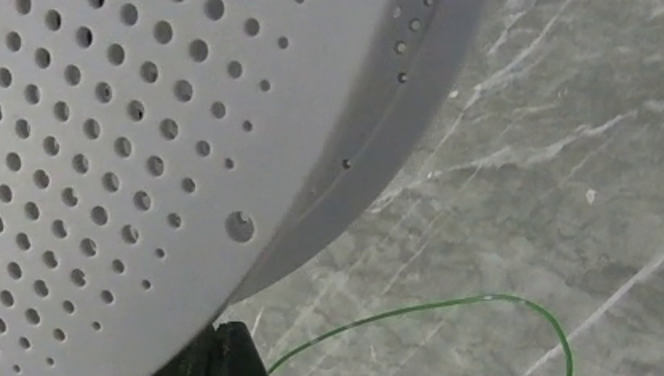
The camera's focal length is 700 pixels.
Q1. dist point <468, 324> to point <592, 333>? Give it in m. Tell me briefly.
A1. The direct distance between point <468, 324> and point <592, 333> works out to 0.053 metres.

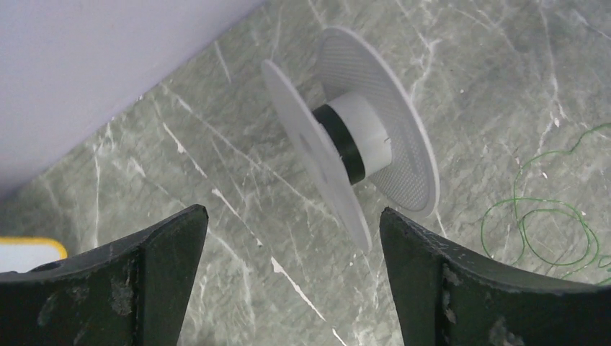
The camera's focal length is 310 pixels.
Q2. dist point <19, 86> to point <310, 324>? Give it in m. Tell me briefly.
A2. The direct distance between point <19, 86> and point <310, 324> works out to 0.396 metres.

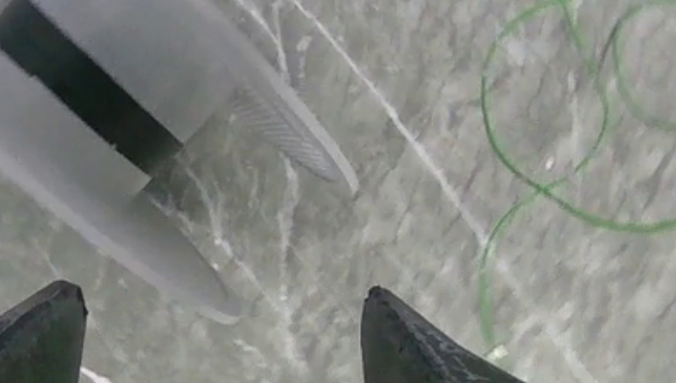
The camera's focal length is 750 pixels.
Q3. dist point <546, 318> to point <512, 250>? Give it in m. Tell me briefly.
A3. The direct distance between point <546, 318> and point <512, 250> works out to 0.038 metres.

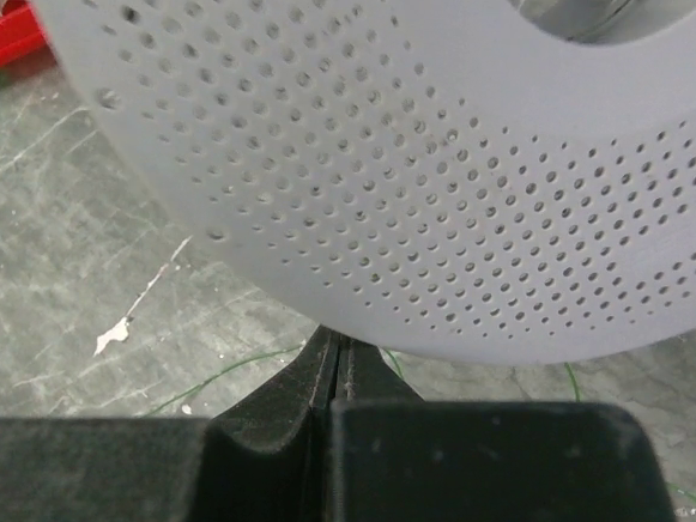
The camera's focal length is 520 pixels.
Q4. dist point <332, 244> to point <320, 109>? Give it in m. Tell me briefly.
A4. The direct distance between point <332, 244> and point <320, 109> works out to 0.023 metres.

